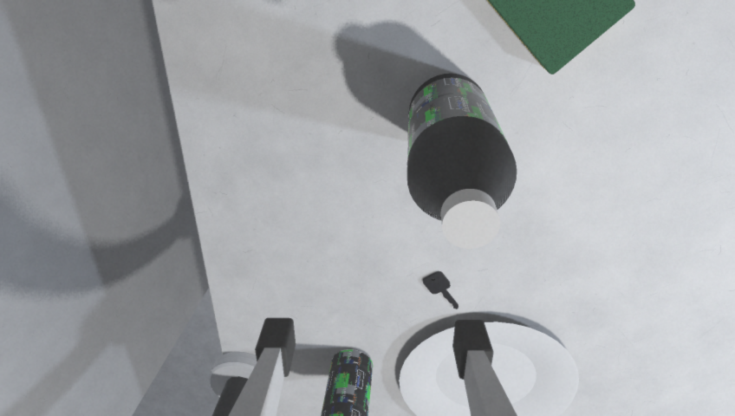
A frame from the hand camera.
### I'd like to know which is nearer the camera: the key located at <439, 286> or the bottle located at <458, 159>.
the bottle

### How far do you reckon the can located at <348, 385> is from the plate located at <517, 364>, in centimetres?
20.6 centimetres

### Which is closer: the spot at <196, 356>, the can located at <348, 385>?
the can located at <348, 385>

